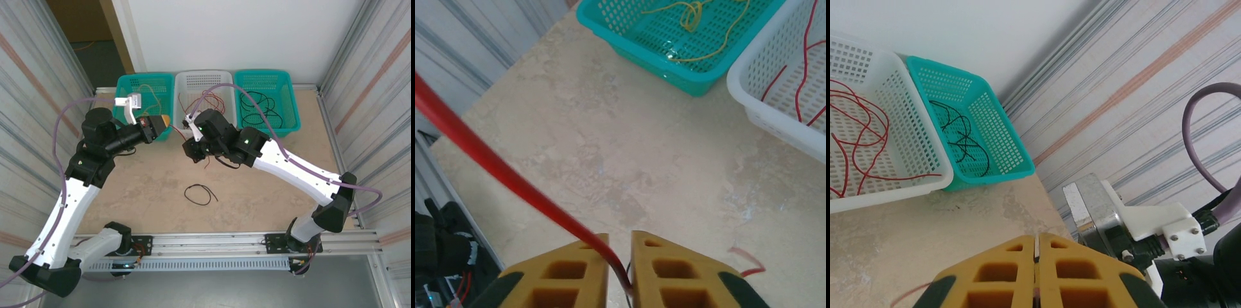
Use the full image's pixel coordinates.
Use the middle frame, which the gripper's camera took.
Q: Quick one: depth of the beige bench at [608, 148]? [m] Round it. Format: JSON
A: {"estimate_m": 0.42}
Q: How far away from the viewer does pixel [779, 33] sit? [m] Round it. Format: JSON
A: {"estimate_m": 0.32}
Q: What is the distance between the camera and pixel [454, 71]? [m] Round it. Format: JSON
A: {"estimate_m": 0.54}
Q: How far apart are the beige bench at [608, 148] and pixel [551, 37] in real space, point to point? [m] Round it. Format: JSON
A: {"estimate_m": 0.31}
Q: Pixel [551, 37]: more than 1 meter from the lens or not? Format: JSON
A: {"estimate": false}
Q: Now determine: pixel [600, 100] or pixel [582, 237], which is farther from the camera? Format: JSON
A: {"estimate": "pixel [600, 100]"}
